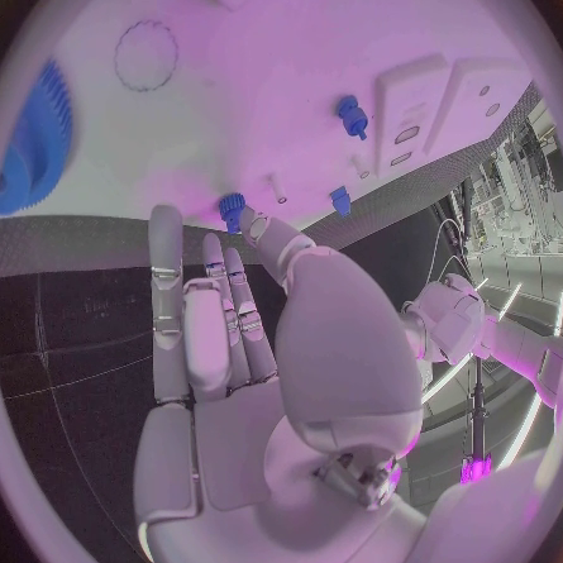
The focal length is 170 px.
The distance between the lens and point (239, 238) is 21.5 centimetres.
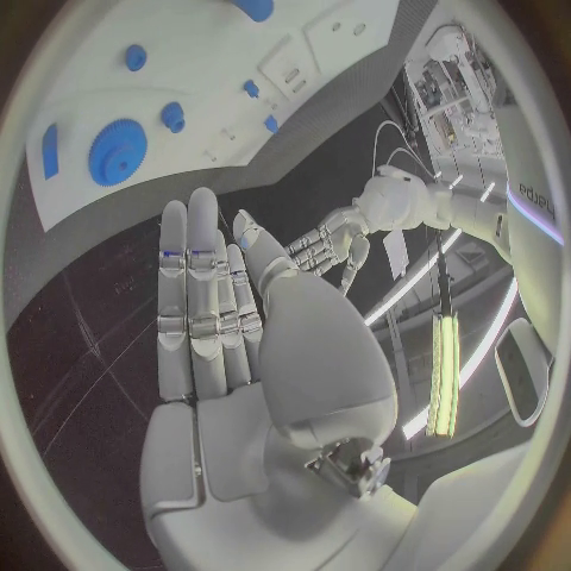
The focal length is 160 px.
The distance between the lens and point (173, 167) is 17.8 centimetres.
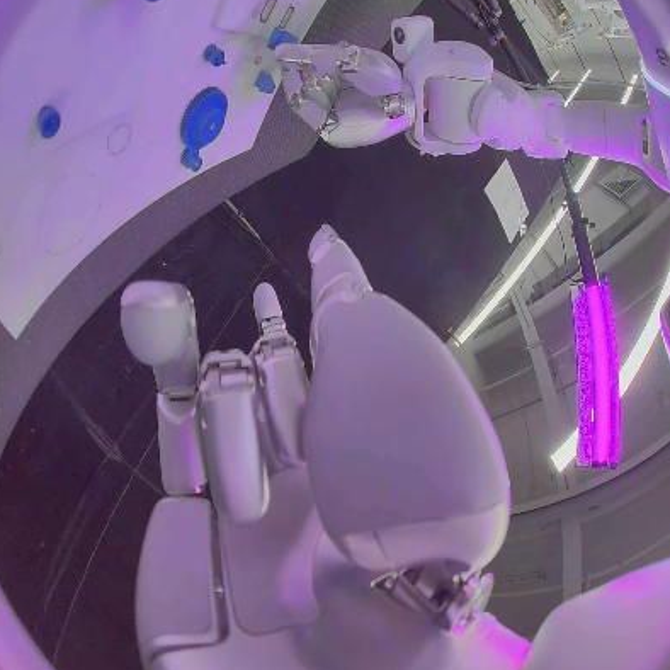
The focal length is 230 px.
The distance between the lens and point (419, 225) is 99.2 centimetres.
